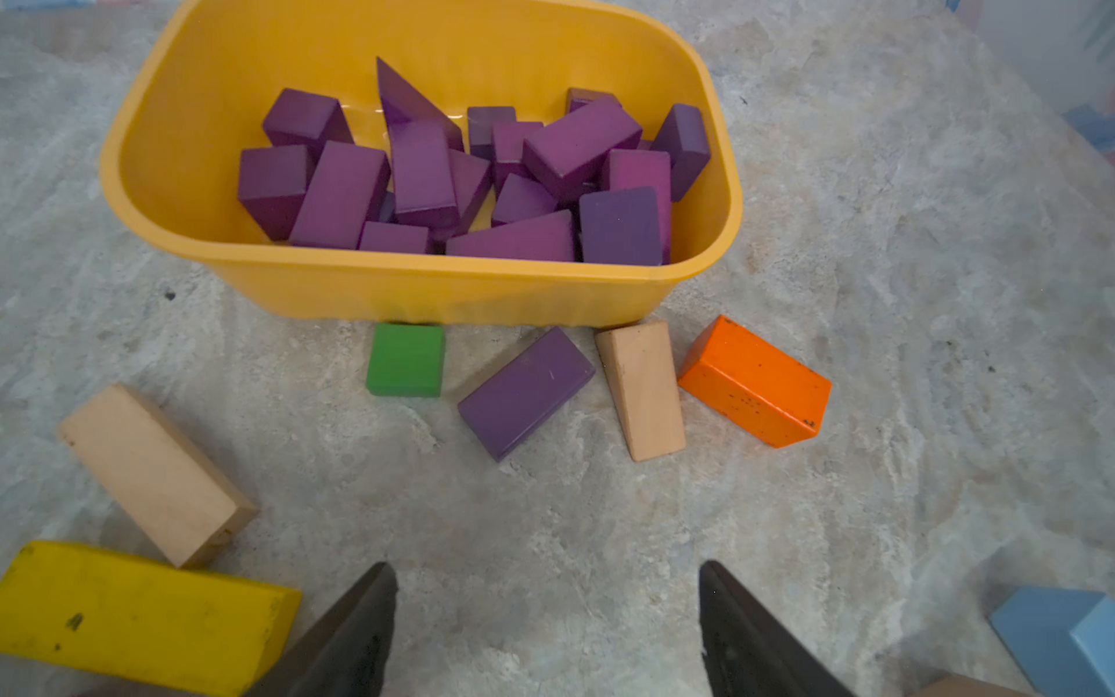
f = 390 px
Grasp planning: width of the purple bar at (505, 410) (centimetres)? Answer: approx. 3.0 cm
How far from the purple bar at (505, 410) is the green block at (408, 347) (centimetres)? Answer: approx. 5.2 cm
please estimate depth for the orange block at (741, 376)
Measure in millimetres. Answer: approx. 176 mm
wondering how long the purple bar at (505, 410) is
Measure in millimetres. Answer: approx. 59 mm
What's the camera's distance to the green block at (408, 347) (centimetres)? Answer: approx. 17.8 cm
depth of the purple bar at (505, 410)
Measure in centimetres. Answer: approx. 17.2 cm
